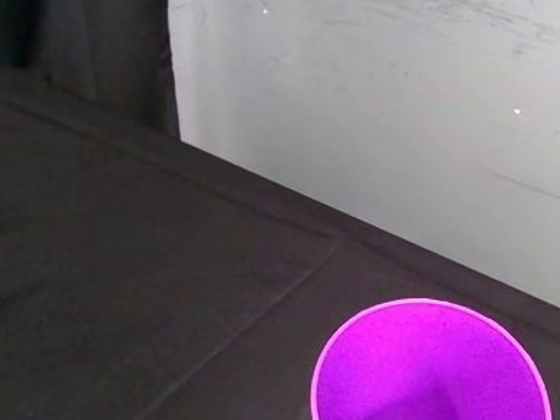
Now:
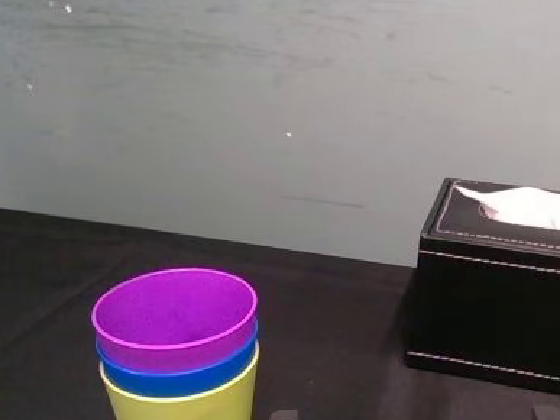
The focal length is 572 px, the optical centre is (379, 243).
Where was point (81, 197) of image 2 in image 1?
[296, 127]
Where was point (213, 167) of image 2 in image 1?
[428, 127]
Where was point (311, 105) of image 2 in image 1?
[552, 84]
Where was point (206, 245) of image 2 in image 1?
[411, 256]
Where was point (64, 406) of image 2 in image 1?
out of view
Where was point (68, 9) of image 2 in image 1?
out of view
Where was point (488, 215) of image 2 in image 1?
out of view
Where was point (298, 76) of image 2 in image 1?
[545, 49]
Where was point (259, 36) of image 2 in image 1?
out of view
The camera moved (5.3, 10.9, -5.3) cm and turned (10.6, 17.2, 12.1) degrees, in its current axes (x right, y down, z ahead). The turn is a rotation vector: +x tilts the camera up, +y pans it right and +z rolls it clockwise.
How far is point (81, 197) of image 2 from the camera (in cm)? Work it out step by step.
Same point in image 1: (296, 127)
Lens distortion: small
Without the rotation = (296, 127) rotated by (-10.6, -17.2, -12.1) degrees = (97, 269)
Shift in y = 269 - 197 = 72 px
Pixels from centre = 269 - 243 = 26 px
Depth = (focal length * move down - pixels from centre * move ahead) / shift = (572 * 10.9 - 26 * (-5.3)) / 72 = (6234.8 - (-137.8)) / 72 = 6372.6 / 72 = 88.5 cm
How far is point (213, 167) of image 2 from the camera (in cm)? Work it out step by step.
Same point in image 1: (428, 127)
Lens distortion: small
Without the rotation = (428, 127) rotated by (-10.6, -17.2, -12.1) degrees = (241, 244)
Shift in y = 244 - 167 = 77 px
Pixels from centre = 244 - 243 = 1 px
Depth = (focal length * move down - pixels from centre * move ahead) / shift = (572 * 10.9 - 1 * (-5.3)) / 77 = (6234.8 - (-5.3)) / 77 = 6240.1 / 77 = 81.0 cm
